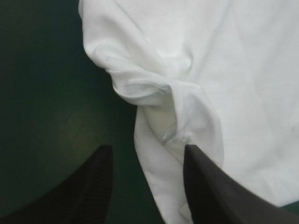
**Question:** Please give the horizontal and the vertical move that line up the jaws with the T-shirt at <187, 70>.
(1) left by 3 cm, down by 3 cm
(2) right by 3 cm, up by 3 cm
(3) left by 3 cm, up by 3 cm
(4) right by 3 cm, down by 3 cm
**Answer:** 2

**Question:** Forward gap along the gripper's axis between gripper tips and the T-shirt at <187, 70>?
(1) 9 cm
(2) 13 cm
**Answer:** 1

